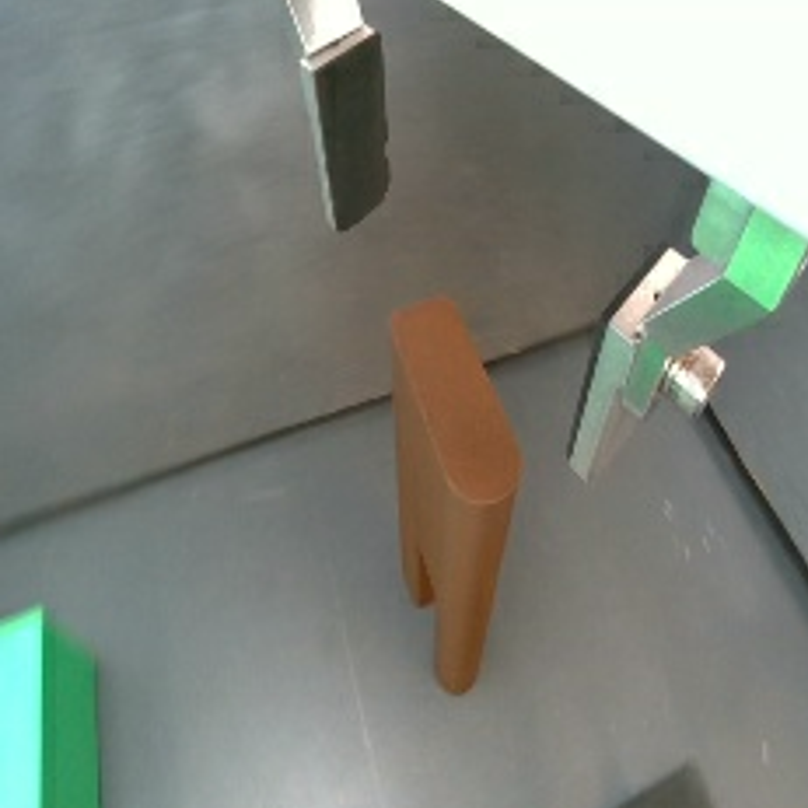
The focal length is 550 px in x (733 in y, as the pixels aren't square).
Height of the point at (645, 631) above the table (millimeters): 0
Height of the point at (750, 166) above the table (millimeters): 245
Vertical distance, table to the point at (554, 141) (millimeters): 81
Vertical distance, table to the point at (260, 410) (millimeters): 17
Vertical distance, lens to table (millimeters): 286
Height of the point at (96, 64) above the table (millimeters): 135
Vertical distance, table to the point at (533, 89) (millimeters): 100
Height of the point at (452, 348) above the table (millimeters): 150
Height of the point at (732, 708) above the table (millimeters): 0
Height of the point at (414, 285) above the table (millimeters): 44
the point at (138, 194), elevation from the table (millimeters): 97
